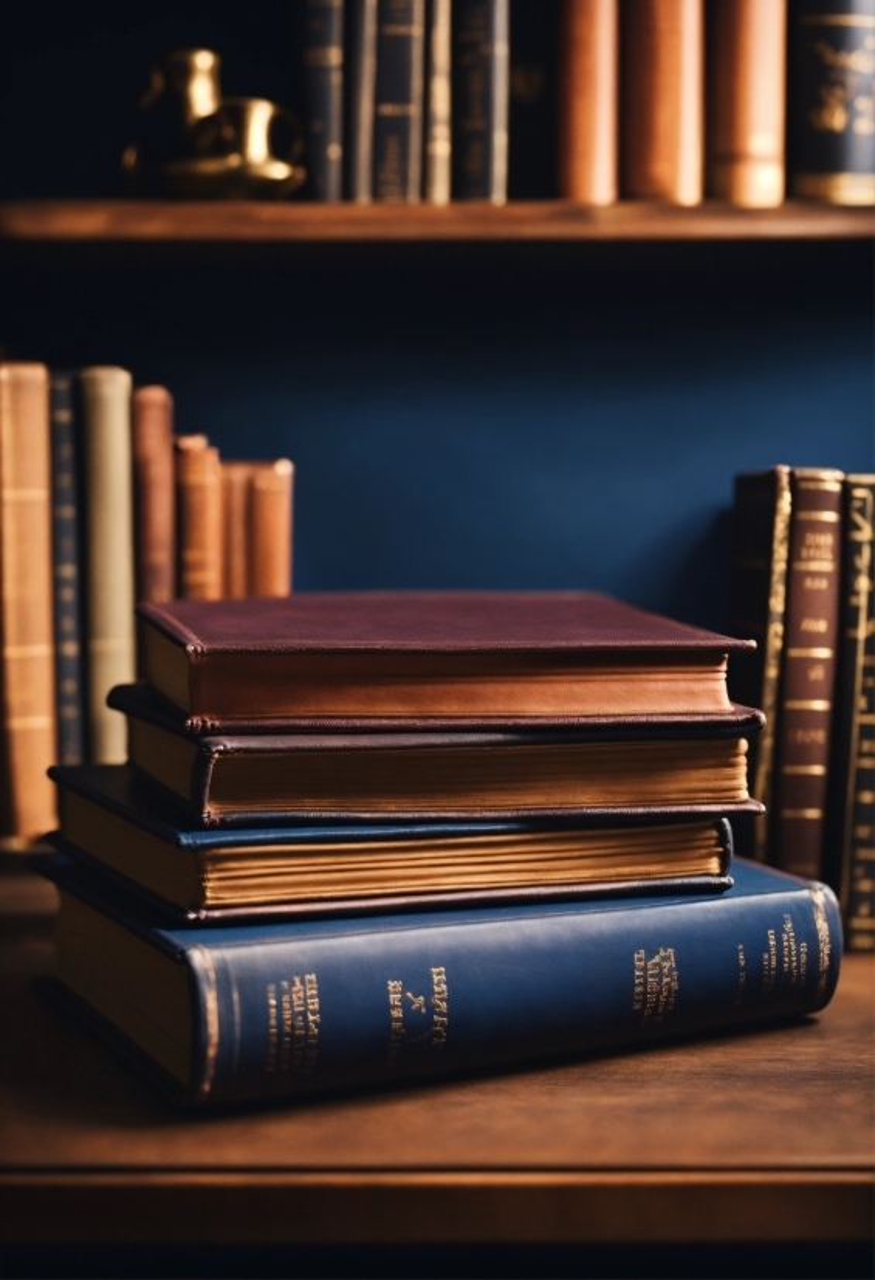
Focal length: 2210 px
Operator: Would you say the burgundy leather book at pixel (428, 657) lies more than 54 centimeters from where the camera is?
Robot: yep
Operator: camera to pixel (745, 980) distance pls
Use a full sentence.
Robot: From the lens, pixel (745, 980) is about 82.9 centimeters away.
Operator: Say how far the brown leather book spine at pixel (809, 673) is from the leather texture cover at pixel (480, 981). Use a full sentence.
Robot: From the brown leather book spine at pixel (809, 673) to the leather texture cover at pixel (480, 981) it is 24.5 centimeters.
